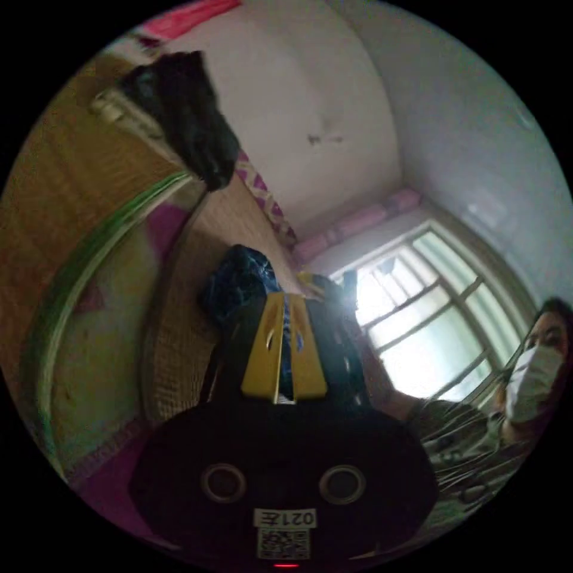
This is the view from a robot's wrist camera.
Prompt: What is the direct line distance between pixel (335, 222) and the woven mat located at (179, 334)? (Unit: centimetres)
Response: 285.6 centimetres

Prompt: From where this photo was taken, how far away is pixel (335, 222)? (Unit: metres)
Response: 2.619 metres

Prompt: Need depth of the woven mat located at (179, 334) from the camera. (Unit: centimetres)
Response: 21.5 centimetres

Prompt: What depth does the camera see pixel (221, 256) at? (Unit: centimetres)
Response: 45.2 centimetres

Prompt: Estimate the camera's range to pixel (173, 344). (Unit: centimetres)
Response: 19.7 centimetres

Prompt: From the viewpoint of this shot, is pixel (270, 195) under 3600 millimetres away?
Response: yep

